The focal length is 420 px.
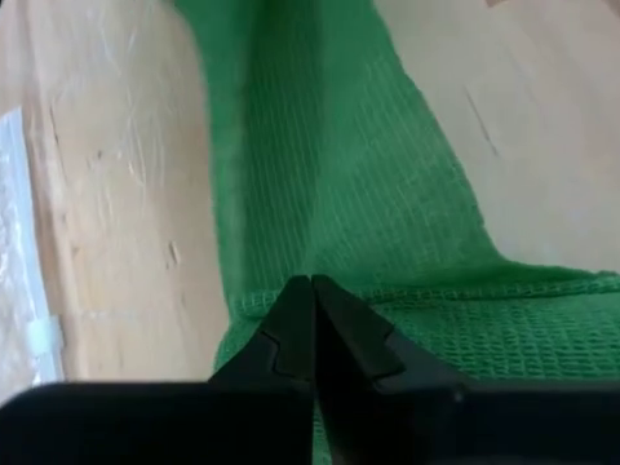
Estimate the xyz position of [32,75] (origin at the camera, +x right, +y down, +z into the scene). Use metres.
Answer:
(-0.113, -0.064, 0.158)

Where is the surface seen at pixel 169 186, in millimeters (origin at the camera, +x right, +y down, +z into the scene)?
(-47, -15, 137)

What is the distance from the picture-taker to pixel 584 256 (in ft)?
0.34

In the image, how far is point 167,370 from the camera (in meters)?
0.13

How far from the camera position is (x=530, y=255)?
0.11m

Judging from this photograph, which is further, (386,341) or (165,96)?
(165,96)

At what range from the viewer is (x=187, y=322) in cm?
12.9

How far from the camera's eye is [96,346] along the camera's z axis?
0.452 ft

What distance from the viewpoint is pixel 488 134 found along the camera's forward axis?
112mm

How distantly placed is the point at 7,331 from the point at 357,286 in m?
0.14

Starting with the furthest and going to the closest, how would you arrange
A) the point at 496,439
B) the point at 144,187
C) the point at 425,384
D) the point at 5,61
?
the point at 5,61 → the point at 144,187 → the point at 425,384 → the point at 496,439

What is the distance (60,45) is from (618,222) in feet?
0.63

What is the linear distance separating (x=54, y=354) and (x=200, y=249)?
0.229 feet

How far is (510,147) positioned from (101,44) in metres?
0.14

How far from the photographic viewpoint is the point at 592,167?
0.346 feet

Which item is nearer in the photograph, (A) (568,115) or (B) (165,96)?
(A) (568,115)

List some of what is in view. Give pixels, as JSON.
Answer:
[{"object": "bandage", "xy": [335, 154]}]

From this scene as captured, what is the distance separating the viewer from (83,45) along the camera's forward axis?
0.15 metres
